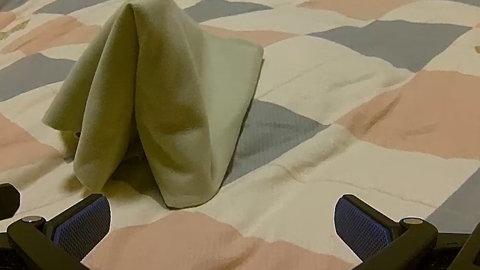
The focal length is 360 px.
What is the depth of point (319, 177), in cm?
25.0
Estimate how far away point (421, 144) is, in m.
0.259
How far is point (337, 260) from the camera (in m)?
0.189
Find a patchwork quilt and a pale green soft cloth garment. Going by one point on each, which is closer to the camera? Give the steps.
Patchwork quilt: at (391, 96), depth ≈ 30.5 cm
Pale green soft cloth garment: at (165, 83), depth ≈ 21.9 cm
Comparison: 21.9 < 30.5
Closer to the camera: pale green soft cloth garment
